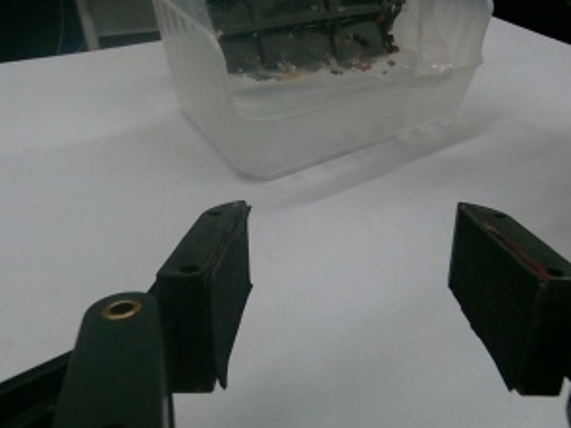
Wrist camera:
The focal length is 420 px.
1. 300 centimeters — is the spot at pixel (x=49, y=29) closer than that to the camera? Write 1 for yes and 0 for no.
1
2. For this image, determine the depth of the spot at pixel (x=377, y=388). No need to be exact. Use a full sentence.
Seen from the camera, the spot at pixel (x=377, y=388) lies at a depth of 18 centimeters.
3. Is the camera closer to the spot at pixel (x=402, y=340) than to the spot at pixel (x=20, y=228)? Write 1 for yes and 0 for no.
1
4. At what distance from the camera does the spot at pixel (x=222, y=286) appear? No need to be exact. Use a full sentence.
The estimated depth of the spot at pixel (x=222, y=286) from the camera is 8 centimeters.
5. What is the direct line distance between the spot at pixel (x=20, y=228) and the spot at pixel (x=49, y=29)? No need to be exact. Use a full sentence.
The direct distance between the spot at pixel (x=20, y=228) and the spot at pixel (x=49, y=29) works out to 171 centimeters.
